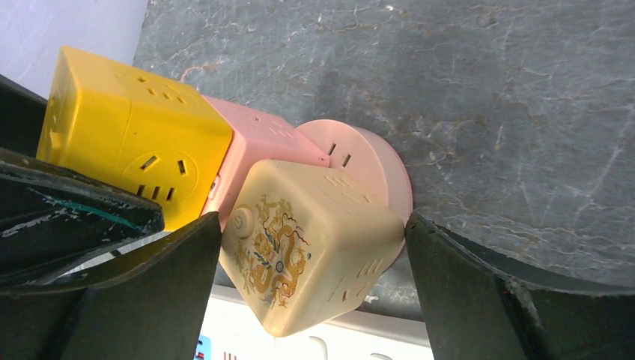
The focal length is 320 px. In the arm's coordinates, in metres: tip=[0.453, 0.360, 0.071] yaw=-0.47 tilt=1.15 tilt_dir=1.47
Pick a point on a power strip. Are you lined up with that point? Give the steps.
Power strip: pixel (362, 335)
Going straight down, the gripper lands at: (312, 217)
Gap right in the image ≈ 0.006 m
Gap up in the image ≈ -0.059 m
Image right, in the arm's axes = (cos(yaw), sin(yaw)) = (cos(-0.47), sin(-0.47)) = (0.892, -0.453)
Image up, in the arm's axes = (-sin(yaw), cos(yaw)) = (0.453, 0.892)
Move = gap right * image right + gap up * image up = 0.006 * (0.892, -0.453) + (-0.059) * (0.453, 0.892) = (-0.021, -0.055) m
Target = tip + move = (0.453, 0.360) + (-0.021, -0.055) = (0.432, 0.305) m
Length of the move = sqrt((-0.021)^2 + (-0.055)^2) = 0.059 m
Lined up (within 0.02 m)? 0.059 >= 0.02, so no
